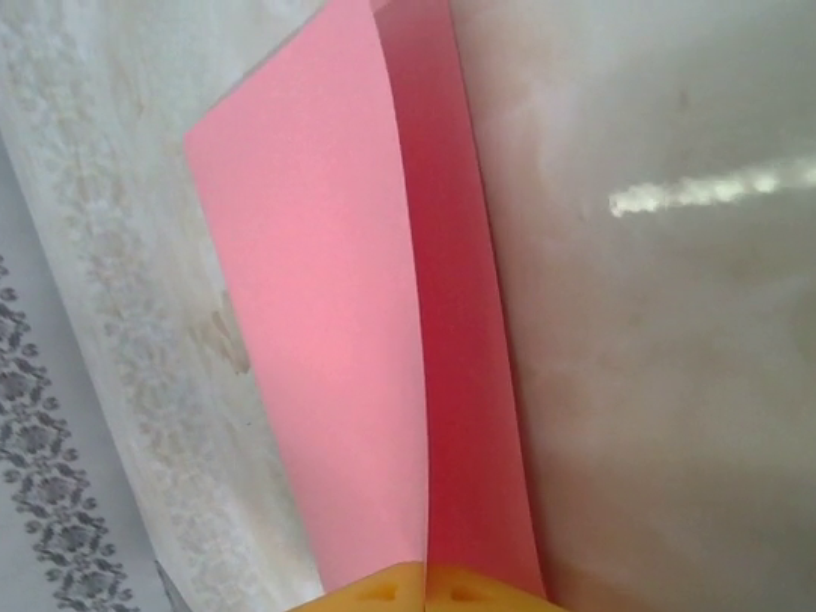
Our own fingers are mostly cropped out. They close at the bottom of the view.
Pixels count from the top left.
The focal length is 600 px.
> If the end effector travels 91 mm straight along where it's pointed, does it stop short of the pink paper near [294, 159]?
no
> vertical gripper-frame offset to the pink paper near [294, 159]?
60 mm up
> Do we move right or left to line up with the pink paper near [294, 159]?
left
